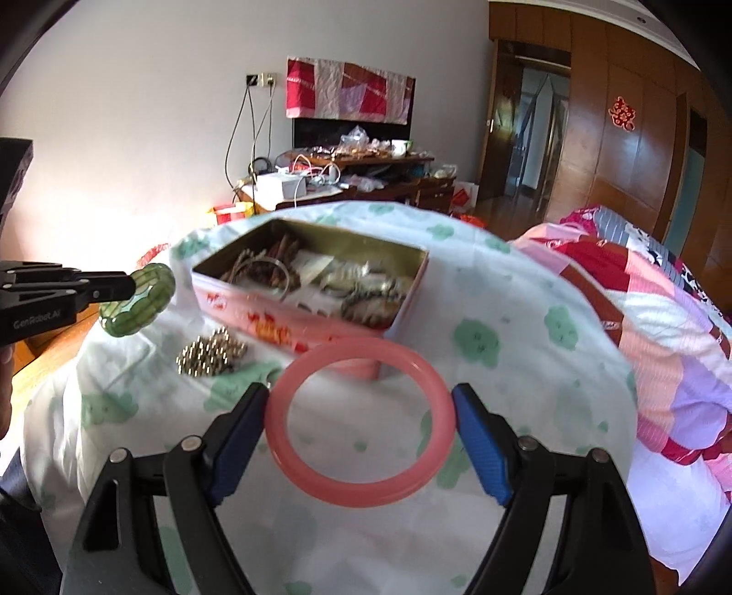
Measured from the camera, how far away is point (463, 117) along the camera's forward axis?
6.889 feet

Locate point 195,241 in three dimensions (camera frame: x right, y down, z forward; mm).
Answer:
(-237, -102, 352)

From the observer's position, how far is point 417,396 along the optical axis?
0.197 metres

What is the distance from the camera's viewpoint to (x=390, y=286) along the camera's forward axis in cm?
28.7

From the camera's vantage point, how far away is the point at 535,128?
3.248 m

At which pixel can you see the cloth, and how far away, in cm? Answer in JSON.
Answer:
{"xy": [525, 293], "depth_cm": 30.6}

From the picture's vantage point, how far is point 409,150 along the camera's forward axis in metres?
1.527

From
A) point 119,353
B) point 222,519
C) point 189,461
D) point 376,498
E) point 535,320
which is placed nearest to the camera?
point 189,461

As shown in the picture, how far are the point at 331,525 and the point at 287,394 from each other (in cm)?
8.5

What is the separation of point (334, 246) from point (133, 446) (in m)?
0.296

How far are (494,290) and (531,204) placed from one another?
4394 mm

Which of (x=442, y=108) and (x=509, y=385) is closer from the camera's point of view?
(x=509, y=385)

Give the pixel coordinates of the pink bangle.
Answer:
[359, 420]

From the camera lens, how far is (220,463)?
62 mm

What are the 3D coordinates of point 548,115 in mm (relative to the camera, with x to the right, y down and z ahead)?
(3101, -3180, 2879)

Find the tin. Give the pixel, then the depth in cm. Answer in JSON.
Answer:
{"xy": [316, 279], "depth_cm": 31.0}

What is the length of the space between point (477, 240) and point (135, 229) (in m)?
1.571

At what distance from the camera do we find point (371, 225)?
16.82 inches

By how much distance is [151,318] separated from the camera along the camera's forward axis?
0.140 meters

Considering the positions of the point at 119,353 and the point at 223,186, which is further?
the point at 223,186
